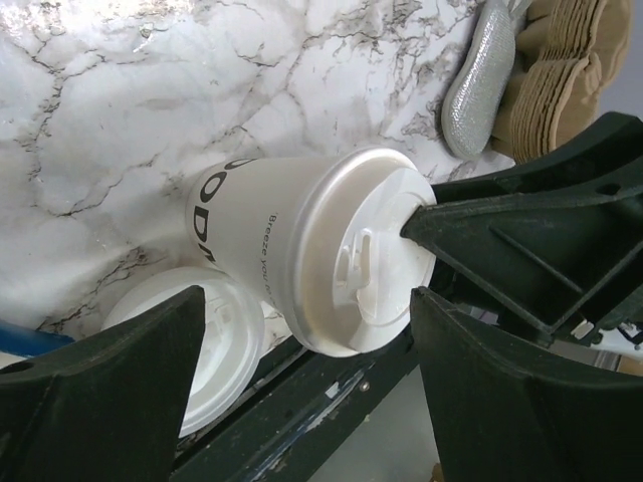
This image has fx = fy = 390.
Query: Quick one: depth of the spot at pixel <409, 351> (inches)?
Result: 17.4 inches
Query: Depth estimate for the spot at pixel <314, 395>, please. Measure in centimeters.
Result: 34.8 centimeters
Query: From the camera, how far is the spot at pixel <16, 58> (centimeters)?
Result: 15.4 centimeters
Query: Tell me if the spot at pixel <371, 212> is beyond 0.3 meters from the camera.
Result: No
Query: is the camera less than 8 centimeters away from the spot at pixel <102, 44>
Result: No
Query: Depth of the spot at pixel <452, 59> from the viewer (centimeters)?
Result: 36.9 centimeters
